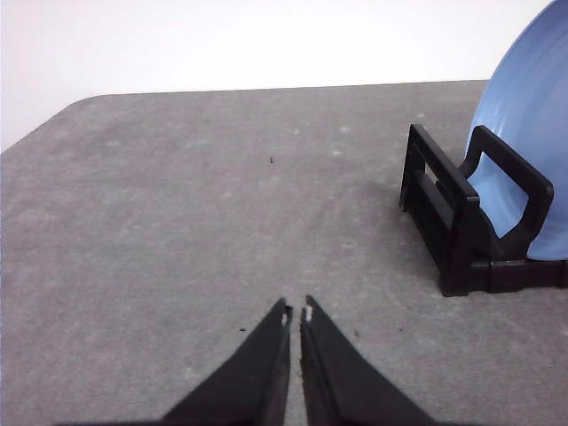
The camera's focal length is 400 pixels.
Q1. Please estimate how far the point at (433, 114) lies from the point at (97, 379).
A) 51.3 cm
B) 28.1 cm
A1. A)

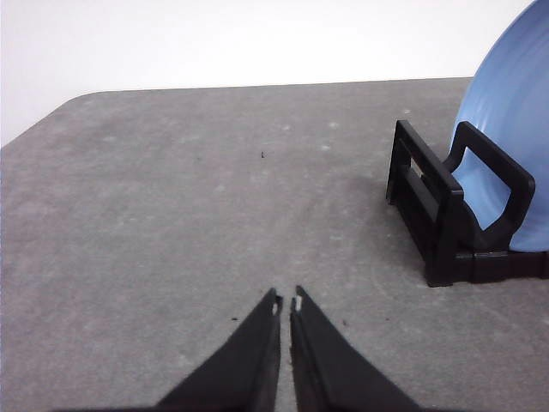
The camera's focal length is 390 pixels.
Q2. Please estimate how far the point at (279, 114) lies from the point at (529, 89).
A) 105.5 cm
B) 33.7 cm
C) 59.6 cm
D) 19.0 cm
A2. B)

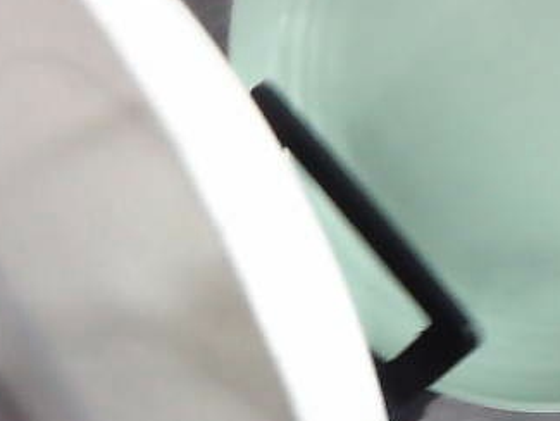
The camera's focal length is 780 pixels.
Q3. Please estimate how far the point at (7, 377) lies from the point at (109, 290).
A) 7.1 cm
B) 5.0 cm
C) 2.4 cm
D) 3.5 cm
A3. A)

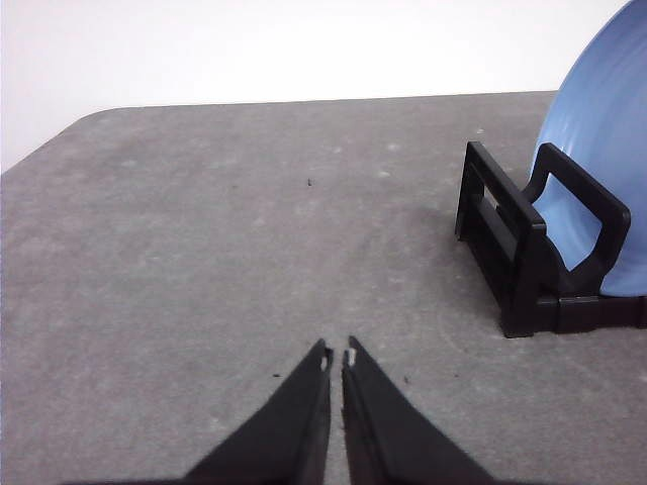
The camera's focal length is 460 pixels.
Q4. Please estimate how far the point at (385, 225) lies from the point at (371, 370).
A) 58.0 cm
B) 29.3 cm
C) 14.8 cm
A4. B)

